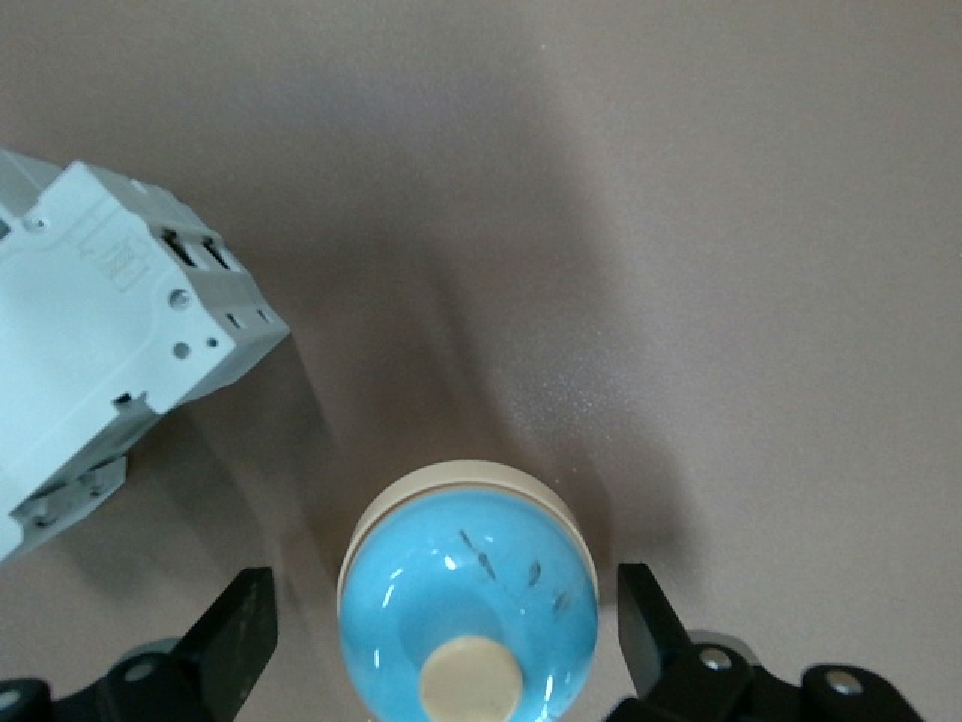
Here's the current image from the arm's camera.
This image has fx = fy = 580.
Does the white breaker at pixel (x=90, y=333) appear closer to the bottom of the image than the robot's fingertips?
Nope.
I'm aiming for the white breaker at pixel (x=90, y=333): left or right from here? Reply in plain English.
To center on the white breaker at pixel (x=90, y=333), the arm must translate left.
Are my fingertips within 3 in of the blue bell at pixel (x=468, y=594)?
yep
